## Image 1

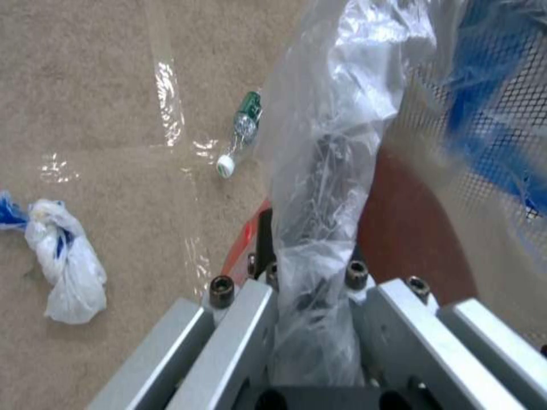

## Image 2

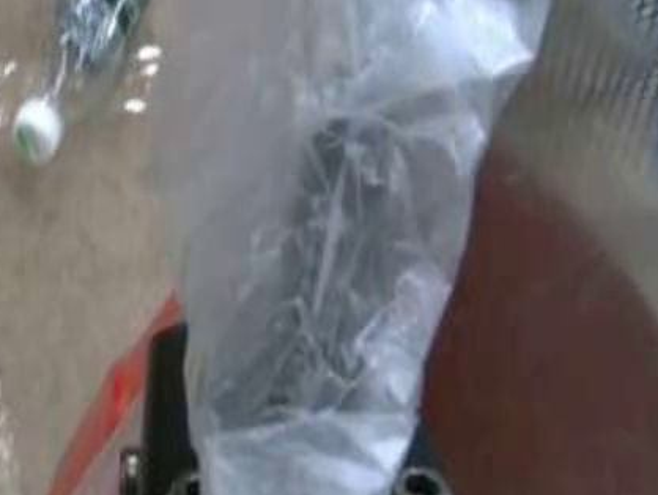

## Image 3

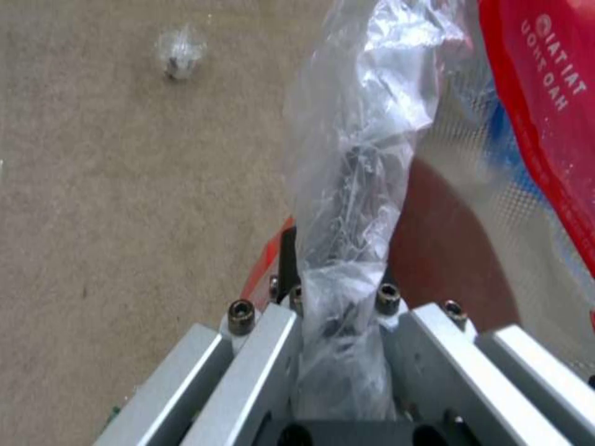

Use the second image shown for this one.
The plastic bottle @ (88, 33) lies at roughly 53.5 cm from the camera.
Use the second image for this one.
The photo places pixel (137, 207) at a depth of 56.0 cm.
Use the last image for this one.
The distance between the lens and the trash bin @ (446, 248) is 21.4 cm.
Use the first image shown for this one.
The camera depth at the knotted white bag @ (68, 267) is 37.1 cm.
